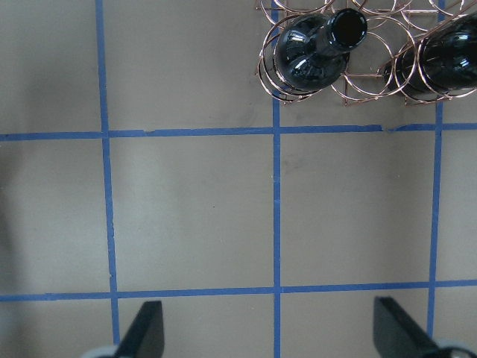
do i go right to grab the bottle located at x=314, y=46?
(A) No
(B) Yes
(B)

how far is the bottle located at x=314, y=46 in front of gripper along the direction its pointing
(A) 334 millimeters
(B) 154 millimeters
(B)

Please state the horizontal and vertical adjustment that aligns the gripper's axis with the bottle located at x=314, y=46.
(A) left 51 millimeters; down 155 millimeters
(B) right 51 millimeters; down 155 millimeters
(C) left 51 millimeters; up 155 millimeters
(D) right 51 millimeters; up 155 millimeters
(D)

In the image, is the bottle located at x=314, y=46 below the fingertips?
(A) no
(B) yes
(A)

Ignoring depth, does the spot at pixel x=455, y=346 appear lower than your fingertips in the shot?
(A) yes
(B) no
(A)

